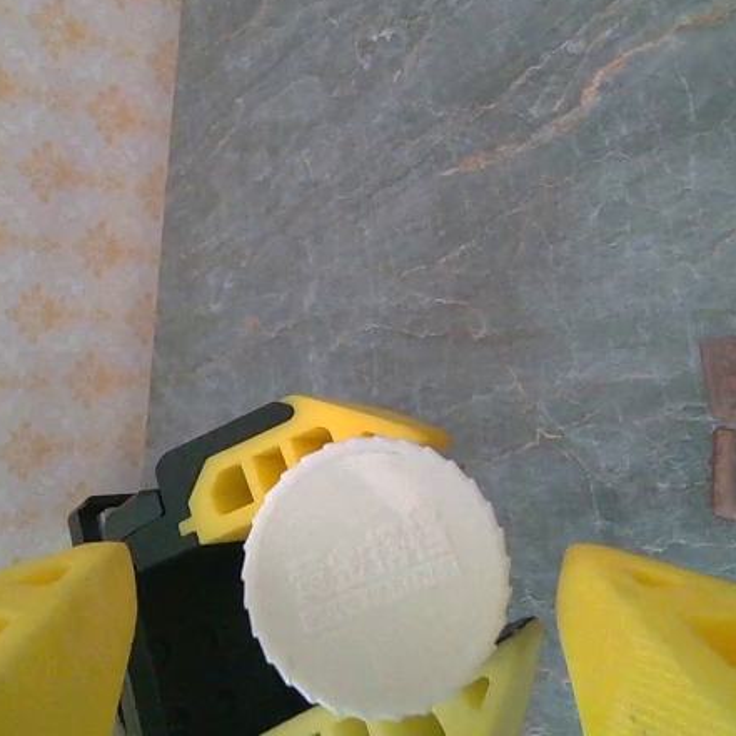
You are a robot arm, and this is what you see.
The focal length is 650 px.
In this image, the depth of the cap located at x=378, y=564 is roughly 10.4 cm.
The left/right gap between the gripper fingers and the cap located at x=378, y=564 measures 0.5 cm to the right.
